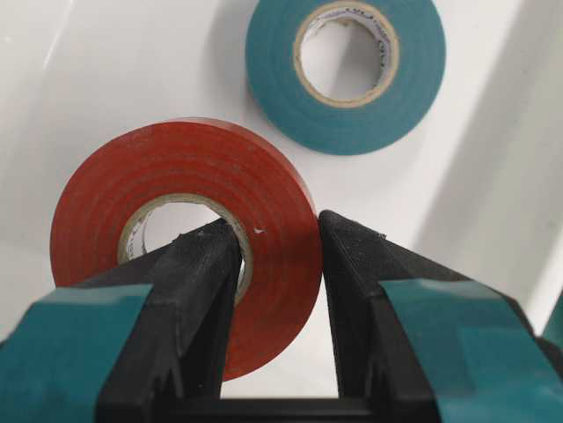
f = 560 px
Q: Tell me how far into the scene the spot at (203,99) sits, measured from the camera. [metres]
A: The depth is 0.22 metres.
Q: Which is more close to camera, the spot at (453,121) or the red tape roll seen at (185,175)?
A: The red tape roll seen at (185,175), it seems.
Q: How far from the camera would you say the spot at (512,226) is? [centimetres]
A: Looks like 20 centimetres.
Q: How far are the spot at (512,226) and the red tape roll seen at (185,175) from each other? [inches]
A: I get 5 inches.
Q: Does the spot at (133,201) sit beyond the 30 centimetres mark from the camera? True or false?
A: false
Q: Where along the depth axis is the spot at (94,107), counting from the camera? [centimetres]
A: Its depth is about 22 centimetres.
